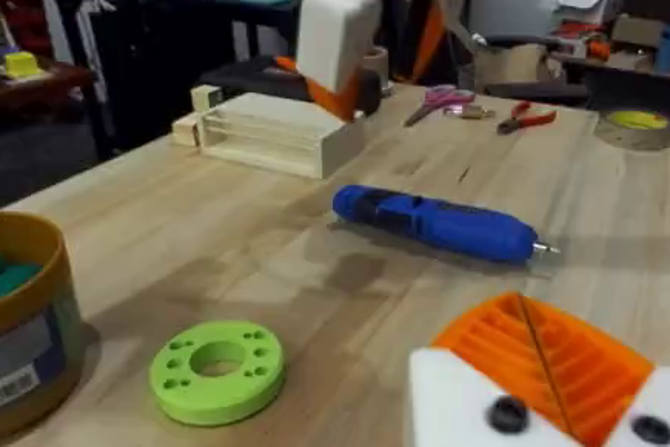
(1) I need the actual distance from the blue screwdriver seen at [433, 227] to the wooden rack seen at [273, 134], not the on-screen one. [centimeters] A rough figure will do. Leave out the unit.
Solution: 28
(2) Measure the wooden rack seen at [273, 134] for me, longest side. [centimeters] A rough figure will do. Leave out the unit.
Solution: 22
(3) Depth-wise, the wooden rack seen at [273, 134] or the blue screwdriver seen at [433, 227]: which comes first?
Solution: blue screwdriver
